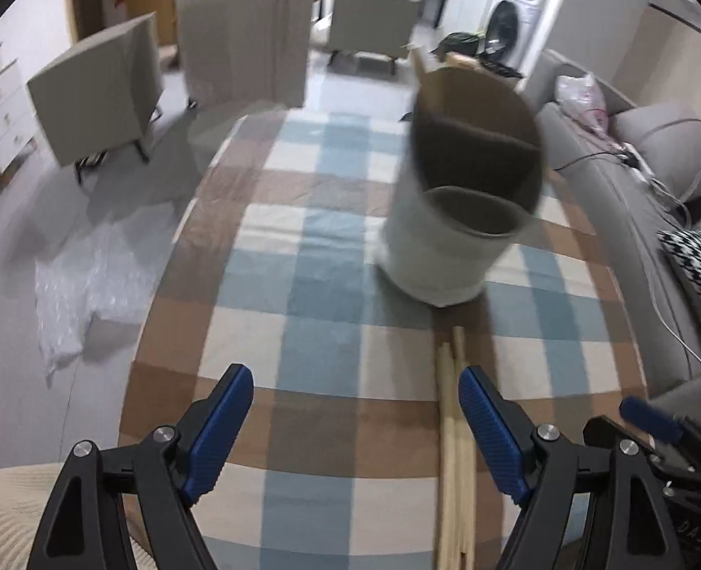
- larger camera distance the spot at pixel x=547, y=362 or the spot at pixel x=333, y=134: the spot at pixel x=333, y=134
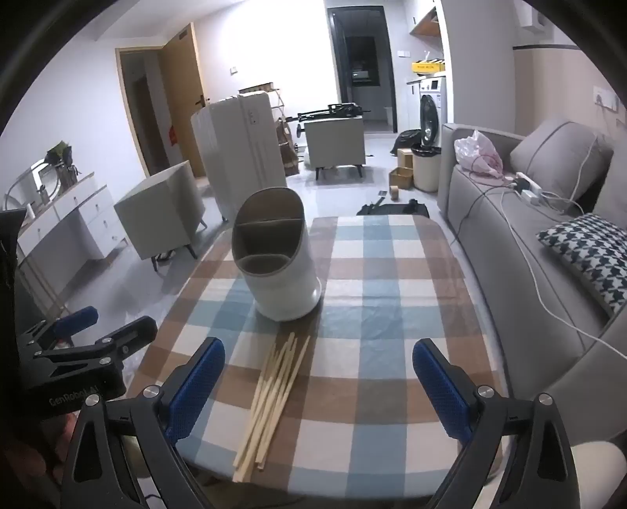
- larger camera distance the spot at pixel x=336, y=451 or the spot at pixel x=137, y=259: the spot at pixel x=137, y=259
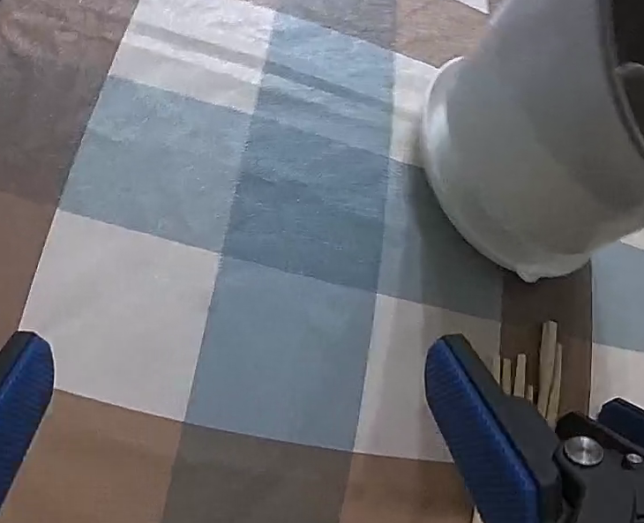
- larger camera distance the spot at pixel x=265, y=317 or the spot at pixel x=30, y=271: the spot at pixel x=265, y=317
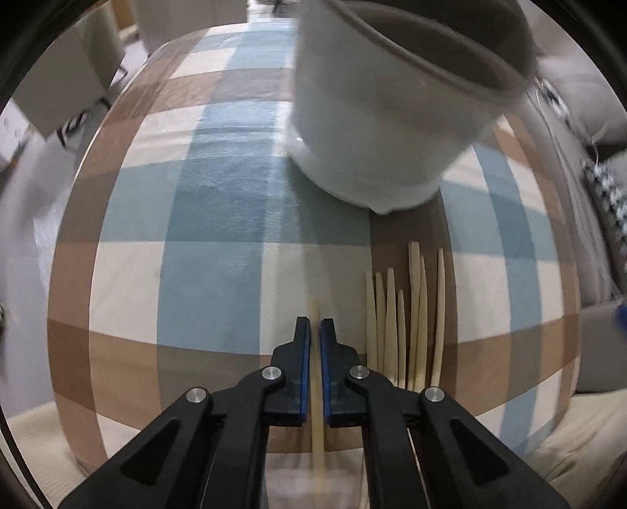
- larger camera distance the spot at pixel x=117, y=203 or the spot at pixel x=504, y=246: the spot at pixel x=504, y=246
